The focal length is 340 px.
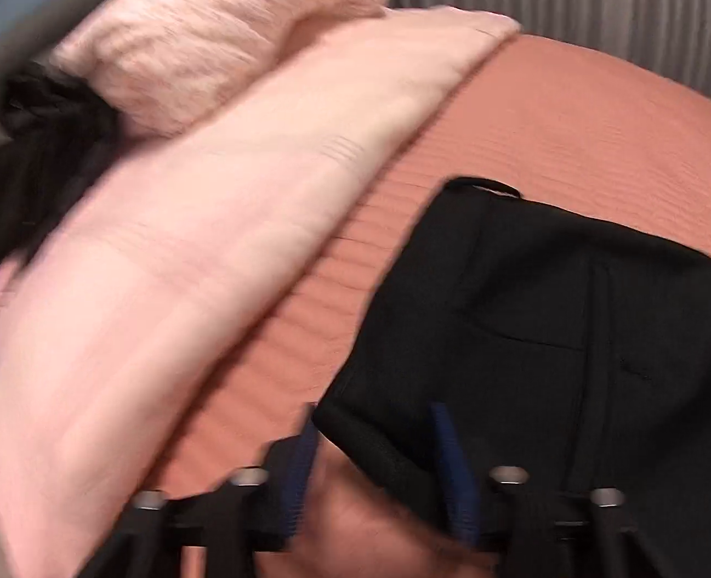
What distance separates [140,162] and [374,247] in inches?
14.47

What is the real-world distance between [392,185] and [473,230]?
0.095 meters

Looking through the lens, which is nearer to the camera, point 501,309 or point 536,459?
point 536,459

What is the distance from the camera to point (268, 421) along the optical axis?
15.4 centimetres

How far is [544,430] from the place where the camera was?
11.3 centimetres

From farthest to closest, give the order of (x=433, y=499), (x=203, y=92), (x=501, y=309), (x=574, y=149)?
(x=203, y=92) > (x=574, y=149) > (x=501, y=309) > (x=433, y=499)

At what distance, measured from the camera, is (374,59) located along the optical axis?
1.280 feet

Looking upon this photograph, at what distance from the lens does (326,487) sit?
0.422ft

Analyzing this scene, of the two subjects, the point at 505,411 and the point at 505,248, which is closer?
the point at 505,411

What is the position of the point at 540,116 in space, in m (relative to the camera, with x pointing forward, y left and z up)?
(0.312, -0.206, 0.206)

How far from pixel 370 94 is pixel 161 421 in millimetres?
327

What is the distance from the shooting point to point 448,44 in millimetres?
445

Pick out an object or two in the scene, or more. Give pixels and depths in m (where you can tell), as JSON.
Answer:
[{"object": "pants", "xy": [594, 354], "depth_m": 0.128}, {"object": "dark garment", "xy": [40, 167]}, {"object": "folded blanket", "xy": [183, 244], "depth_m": 0.189}]

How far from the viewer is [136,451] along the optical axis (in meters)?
0.135

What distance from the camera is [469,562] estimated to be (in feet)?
0.313

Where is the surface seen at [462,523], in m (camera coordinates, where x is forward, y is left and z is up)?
(0.058, -0.023, -0.051)

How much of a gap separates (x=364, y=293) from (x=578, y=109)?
1.283 ft

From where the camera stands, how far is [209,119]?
37.5cm
